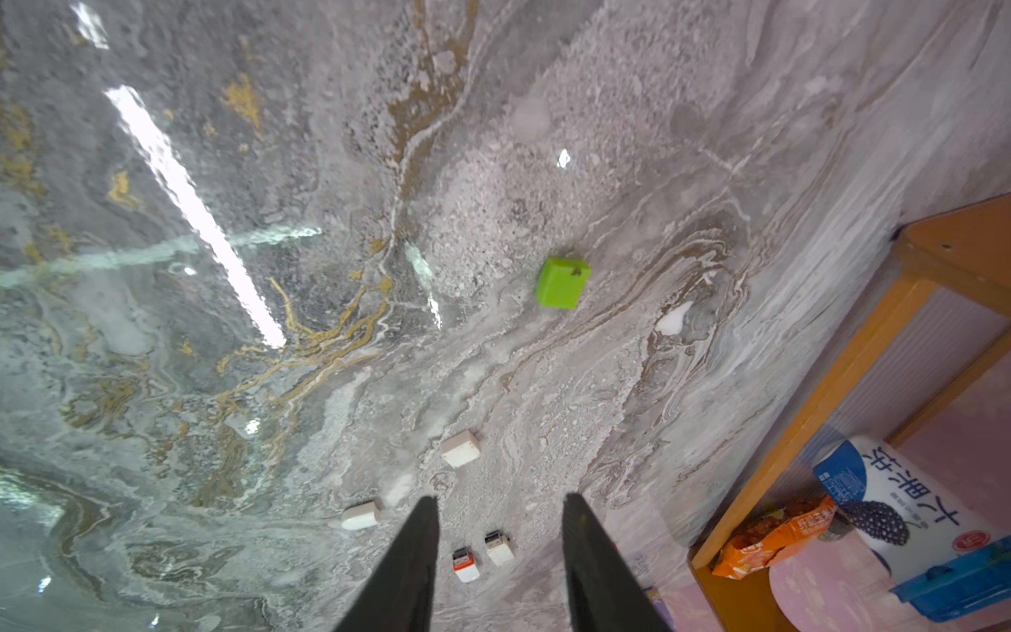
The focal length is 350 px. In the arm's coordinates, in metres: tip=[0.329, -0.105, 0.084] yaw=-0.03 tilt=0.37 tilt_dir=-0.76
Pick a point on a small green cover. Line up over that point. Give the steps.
Small green cover: pixel (566, 273)
Spot straight below the gripper: (454, 326)
Gap right in the picture ≈ 0.044 m
Gap up in the picture ≈ 0.022 m
Picture right, in the arm's axes = (cos(yaw), sin(yaw)) = (cos(-0.03), sin(-0.03)) = (1.000, -0.030)
Picture up, in the arm's axes = (-sin(yaw), cos(yaw)) = (0.030, 1.000)
Move = gap right × picture right + gap up × picture up = 0.044 × (1.000, -0.030) + 0.022 × (0.030, 1.000) = (0.045, 0.021) m
Goal = tip + move = (0.329, -0.105) + (0.045, 0.021) = (0.374, -0.084) m
Length of the move = √(0.045² + 0.021²) = 0.050 m
Already lined up (within 0.02 m)? 0.050 ≥ 0.02, so no
